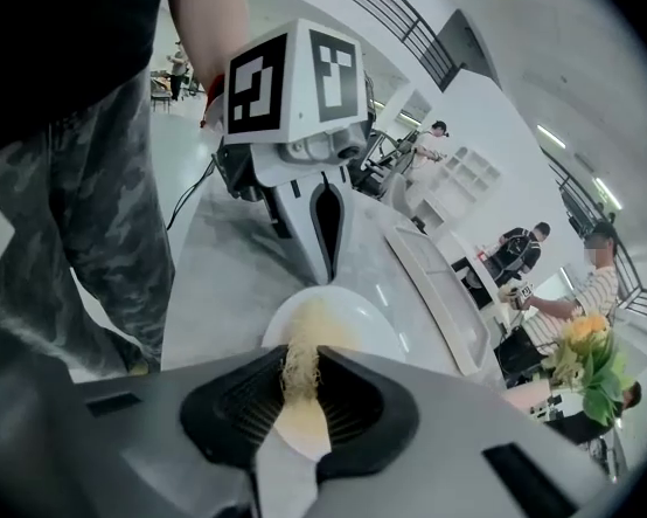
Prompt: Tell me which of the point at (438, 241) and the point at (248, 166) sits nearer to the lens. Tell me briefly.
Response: That would be the point at (248, 166).

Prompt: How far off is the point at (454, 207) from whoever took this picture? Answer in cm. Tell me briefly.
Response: 267.0 cm, roughly.

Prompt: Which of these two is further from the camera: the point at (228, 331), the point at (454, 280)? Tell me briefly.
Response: The point at (454, 280) is further.

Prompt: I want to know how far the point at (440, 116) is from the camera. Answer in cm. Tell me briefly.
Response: Roughly 255.4 cm.

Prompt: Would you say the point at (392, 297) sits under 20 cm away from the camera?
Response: No

